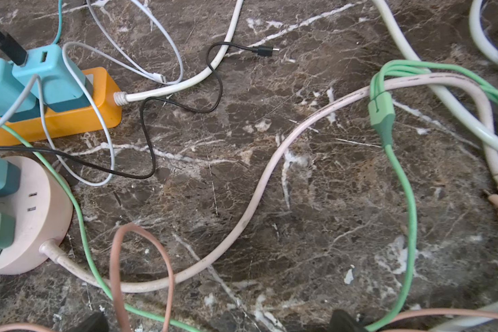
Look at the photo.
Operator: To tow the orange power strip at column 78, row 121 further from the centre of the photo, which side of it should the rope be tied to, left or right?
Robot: left
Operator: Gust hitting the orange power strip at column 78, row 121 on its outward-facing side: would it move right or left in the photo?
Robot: right
